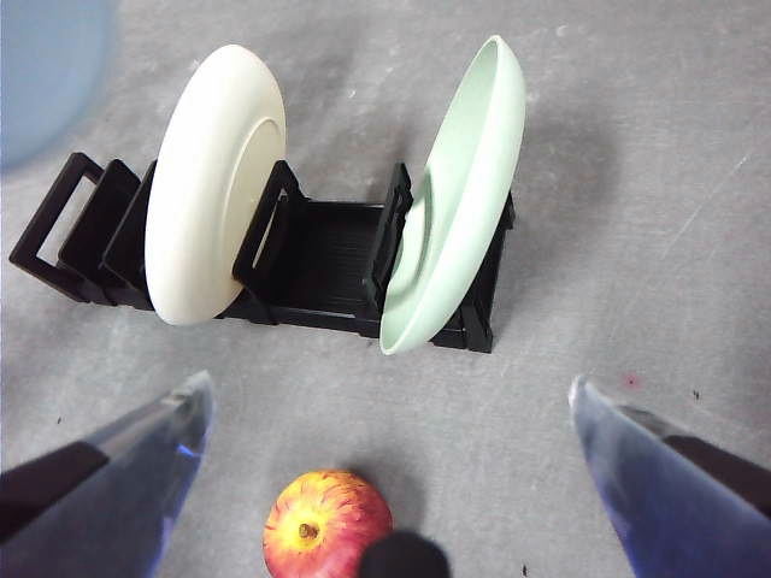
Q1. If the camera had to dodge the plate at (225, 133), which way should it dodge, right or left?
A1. Right

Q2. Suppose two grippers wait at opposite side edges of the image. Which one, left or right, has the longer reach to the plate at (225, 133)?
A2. Right

